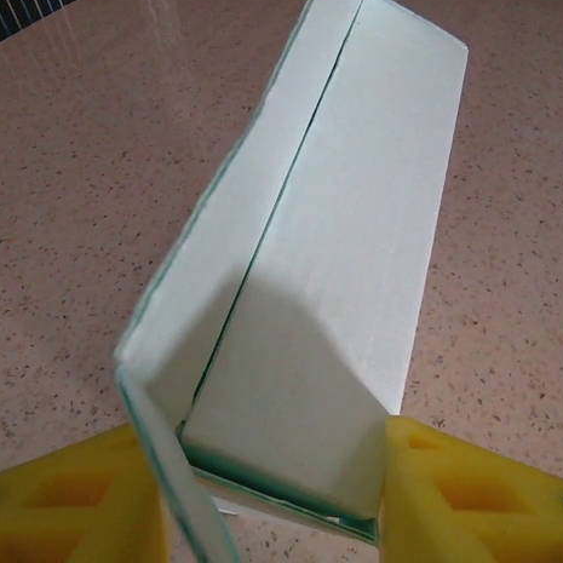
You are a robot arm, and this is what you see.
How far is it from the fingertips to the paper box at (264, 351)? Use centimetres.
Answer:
2.3
